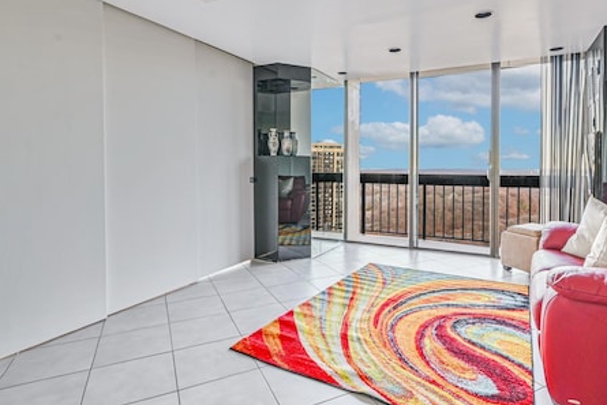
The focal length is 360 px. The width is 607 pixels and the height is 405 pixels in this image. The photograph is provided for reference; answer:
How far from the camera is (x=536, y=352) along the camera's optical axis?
2173mm

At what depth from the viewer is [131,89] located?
2942mm

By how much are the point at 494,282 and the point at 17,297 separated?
3.63 metres

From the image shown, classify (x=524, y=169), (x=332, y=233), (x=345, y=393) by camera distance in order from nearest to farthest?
(x=345, y=393), (x=524, y=169), (x=332, y=233)

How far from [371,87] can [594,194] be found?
9.61ft

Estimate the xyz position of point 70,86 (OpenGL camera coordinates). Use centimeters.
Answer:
(-156, 79, -250)

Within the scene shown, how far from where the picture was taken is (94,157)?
2.68m

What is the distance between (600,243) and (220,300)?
269cm

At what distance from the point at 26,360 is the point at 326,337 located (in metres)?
1.78

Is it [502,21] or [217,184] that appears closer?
[502,21]

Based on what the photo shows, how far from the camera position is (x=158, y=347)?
2.45 meters

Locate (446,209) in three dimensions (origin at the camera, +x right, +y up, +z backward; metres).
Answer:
(2.06, -0.09, -5.10)

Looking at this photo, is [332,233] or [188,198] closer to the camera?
[188,198]

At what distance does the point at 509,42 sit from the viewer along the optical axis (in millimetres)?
3261

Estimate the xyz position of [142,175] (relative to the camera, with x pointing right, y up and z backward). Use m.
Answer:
(-1.32, 0.24, -3.11)

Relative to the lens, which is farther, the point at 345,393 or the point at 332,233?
the point at 332,233

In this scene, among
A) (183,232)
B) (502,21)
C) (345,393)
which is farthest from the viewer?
(183,232)

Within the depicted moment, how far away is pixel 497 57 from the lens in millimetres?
3731

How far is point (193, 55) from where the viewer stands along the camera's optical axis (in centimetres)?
343

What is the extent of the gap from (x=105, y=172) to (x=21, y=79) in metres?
0.79

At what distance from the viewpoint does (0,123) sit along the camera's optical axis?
2.22 m

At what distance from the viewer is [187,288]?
11.7ft

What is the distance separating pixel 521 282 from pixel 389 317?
154 centimetres
